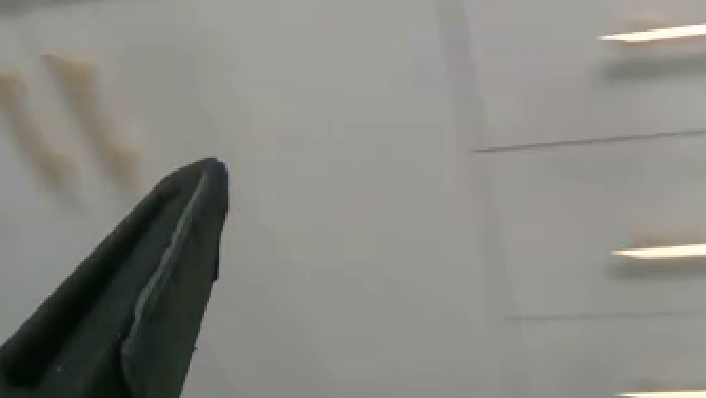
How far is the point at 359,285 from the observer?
30.97 inches

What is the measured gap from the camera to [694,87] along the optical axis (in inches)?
22.01

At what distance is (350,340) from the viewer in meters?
0.851

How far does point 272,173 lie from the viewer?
0.714 metres

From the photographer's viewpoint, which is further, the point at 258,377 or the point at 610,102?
the point at 258,377

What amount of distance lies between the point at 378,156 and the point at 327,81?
3.54 inches

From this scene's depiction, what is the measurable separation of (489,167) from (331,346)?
33.9cm

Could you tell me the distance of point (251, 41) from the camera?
623 mm

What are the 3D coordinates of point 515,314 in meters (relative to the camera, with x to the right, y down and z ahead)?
(0.183, 0.131, 0.764)

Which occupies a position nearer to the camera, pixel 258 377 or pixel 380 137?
pixel 380 137

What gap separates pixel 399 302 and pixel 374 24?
0.336 meters

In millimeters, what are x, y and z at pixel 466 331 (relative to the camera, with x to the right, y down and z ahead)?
(133, 155, 796)

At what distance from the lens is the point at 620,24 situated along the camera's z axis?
0.539 metres

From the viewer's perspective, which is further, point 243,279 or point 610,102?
point 243,279

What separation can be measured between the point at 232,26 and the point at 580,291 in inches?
17.40

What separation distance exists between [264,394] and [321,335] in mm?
164

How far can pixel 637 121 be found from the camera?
1.933ft

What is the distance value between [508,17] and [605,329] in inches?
15.26

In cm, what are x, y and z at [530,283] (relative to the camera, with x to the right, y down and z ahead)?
(19.1, 9.1, 73.1)

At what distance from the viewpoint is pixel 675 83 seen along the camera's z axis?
0.560m

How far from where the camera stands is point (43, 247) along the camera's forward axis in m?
0.864
